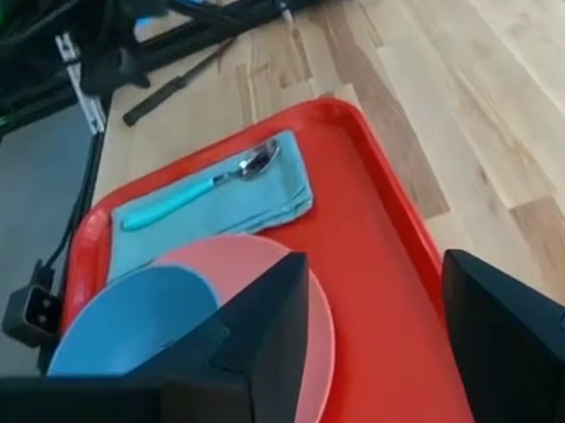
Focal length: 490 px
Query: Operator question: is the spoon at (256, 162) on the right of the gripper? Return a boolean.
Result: false
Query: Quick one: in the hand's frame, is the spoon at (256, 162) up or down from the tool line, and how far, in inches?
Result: Shift 4.4 in down.
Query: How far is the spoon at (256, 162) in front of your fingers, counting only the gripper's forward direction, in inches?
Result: It's 16.7 in.
